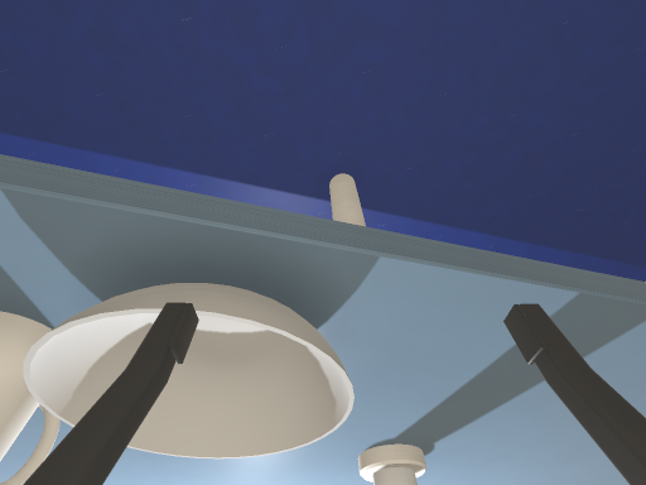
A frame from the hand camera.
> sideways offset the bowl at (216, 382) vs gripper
10.0 cm left.
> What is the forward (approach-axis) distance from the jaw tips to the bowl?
6.1 cm.
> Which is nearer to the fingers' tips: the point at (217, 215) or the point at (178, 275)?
The point at (217, 215).
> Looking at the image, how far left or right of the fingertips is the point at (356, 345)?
1.8 cm right.
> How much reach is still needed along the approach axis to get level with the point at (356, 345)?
7.5 cm.
